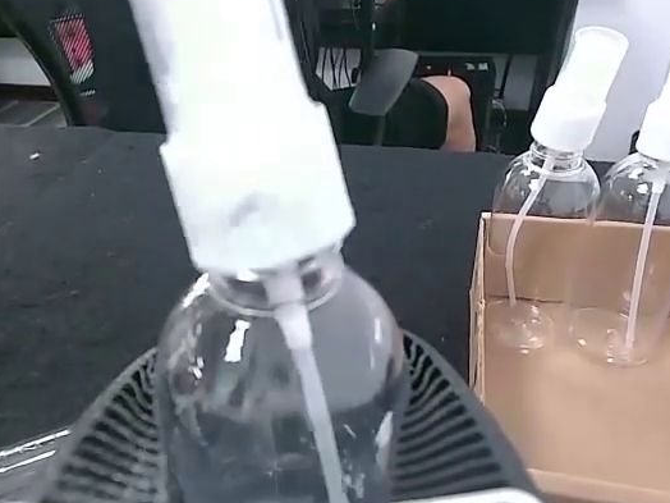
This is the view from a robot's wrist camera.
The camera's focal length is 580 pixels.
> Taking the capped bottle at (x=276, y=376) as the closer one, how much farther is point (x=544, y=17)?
150.2 cm
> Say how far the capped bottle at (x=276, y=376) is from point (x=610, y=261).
25.9 cm
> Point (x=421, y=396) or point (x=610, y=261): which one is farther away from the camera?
Point (x=610, y=261)
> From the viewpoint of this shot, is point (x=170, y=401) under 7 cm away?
No
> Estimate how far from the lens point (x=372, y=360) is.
10.3 cm
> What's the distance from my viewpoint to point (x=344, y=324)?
9.9 cm
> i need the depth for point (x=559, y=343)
34.5 cm
